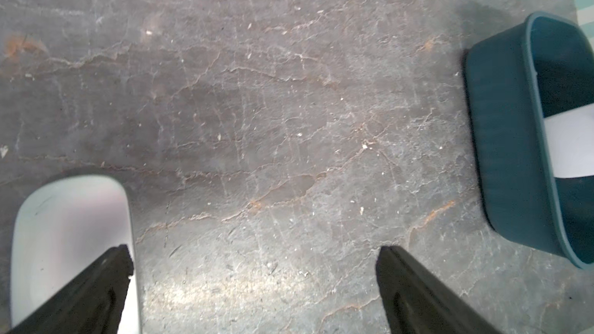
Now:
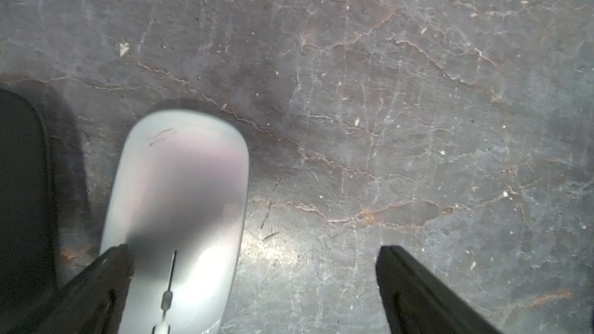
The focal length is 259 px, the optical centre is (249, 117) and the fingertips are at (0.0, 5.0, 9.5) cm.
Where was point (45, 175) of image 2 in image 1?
out of view
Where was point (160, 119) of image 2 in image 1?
[42, 192]
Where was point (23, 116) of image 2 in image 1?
out of view
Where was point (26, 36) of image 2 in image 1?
out of view
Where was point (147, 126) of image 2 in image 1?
[31, 202]
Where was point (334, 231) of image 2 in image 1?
[230, 226]
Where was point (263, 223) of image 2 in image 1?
[165, 243]
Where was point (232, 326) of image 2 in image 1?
out of view
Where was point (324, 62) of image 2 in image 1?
[177, 104]
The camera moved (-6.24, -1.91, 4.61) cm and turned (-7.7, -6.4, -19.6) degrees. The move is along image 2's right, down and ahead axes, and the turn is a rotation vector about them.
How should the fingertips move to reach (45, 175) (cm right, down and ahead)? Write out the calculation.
In image 1: out of view, so can't triangulate
Depth ≈ 9.4 cm
Right of the camera = (x - centre x) × depth / focal length = (45 - 249) × 9.4 / 259 = -7.4 cm
Down from the camera = (y - centre y) × depth / focal length = (175 - 117) × 9.4 / 259 = 2.1 cm
From the fingertips = (right, down, depth) - fingertips = (-7.4, 2.1, 9.4) - (0.0, 5.0, 9.5) = (-7.4, -2.9, -0.1) cm
Between the fingers? no
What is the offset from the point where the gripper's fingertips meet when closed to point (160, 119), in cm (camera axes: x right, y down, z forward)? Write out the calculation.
In image 1: (42, 192)
Lens distortion: small
With the camera's turn undone = (42, 192) rotated by (7.7, 6.4, 19.6) degrees = (81, 90)
Parallax in x = 81 - 160 = -79 px
Pixels from centre = 81 - 249 = -168 px
Depth = (focal length × move right - pixels from centre × move ahead) / parallax = (259 × (-6.24) - (-168) × 4.61) / (-79) = (-1616.16 - (-774.48)) / (-79) = -841.68 / (-79) = 10.7 cm
Right of the camera = (x - centre x) × depth / focal length = (160 - 249) × 10.7 / 259 = -3.7 cm
Down from the camera = (y - centre y) × depth / focal length = (119 - 117) × 10.7 / 259 = 0.1 cm
From the fingertips = (right, down, depth) - fingertips = (-3.7, 0.1, 10.7) - (0.0, 5.0, 9.5) = (-3.7, -4.9, 1.2) cm
Between the fingers? no
